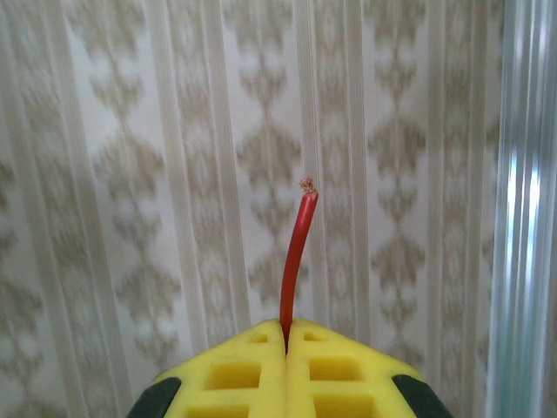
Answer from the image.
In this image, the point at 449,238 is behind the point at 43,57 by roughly 9 centimetres.
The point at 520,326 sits 40 centimetres from the camera.
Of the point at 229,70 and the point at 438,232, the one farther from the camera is the point at 438,232.
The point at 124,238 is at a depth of 35 centimetres.
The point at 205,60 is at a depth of 33 centimetres.
